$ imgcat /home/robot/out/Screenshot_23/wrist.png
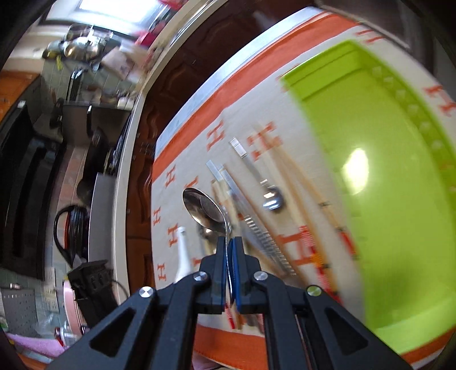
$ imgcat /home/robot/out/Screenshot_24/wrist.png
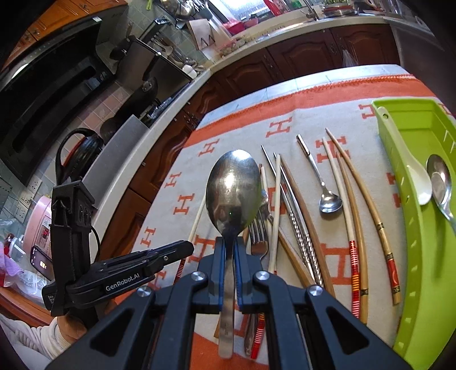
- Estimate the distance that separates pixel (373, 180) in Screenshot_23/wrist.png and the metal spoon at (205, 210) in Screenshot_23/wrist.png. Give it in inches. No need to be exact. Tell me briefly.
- Best guess: 7 inches.
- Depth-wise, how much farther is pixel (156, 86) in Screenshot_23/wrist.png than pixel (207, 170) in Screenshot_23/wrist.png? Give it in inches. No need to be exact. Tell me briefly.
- About 19 inches further away.
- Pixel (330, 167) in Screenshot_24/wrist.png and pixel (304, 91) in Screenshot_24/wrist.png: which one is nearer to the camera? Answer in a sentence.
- Pretty sure it's pixel (330, 167) in Screenshot_24/wrist.png.
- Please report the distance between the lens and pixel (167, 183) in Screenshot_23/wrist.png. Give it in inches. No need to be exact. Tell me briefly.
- Maybe 17 inches.
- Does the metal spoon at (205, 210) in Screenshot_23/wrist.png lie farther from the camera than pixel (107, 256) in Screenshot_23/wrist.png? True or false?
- false
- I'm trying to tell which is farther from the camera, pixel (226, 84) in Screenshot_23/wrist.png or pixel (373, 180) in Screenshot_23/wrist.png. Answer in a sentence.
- That's pixel (226, 84) in Screenshot_23/wrist.png.
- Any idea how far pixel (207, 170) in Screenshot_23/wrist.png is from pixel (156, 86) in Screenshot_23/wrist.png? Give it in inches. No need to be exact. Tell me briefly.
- About 33 inches apart.
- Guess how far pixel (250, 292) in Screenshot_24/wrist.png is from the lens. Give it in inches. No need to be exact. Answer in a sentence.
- Its depth is about 3 inches.
